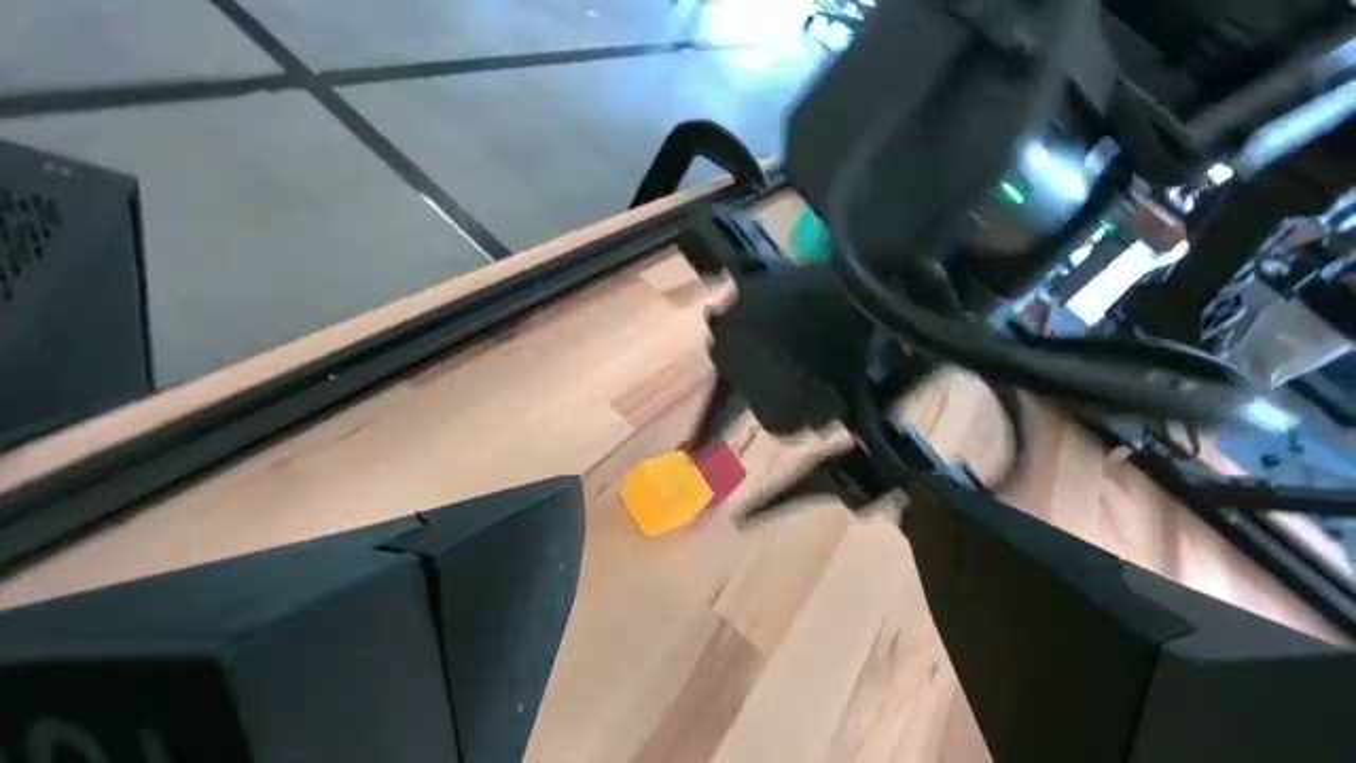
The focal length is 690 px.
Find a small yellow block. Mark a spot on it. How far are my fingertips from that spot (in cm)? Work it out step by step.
Where the fingertips would meet: at (748, 509), depth ≈ 11.0 cm
Small yellow block: at (666, 490), depth ≈ 34.1 cm
Forward = object depth - fingertip depth = 34.1 - 11.0 = 23.1 cm
Right of the fingertips ≈ -1.9 cm
Down from the fingertips ≈ 3.1 cm
Straight-line distance = √(forward² + right² + down²) = √(23.1² + (-1.9)² + 3.1²) = 23.4 cm
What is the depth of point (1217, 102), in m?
0.189
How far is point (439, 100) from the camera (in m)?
2.120
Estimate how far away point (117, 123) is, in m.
1.477
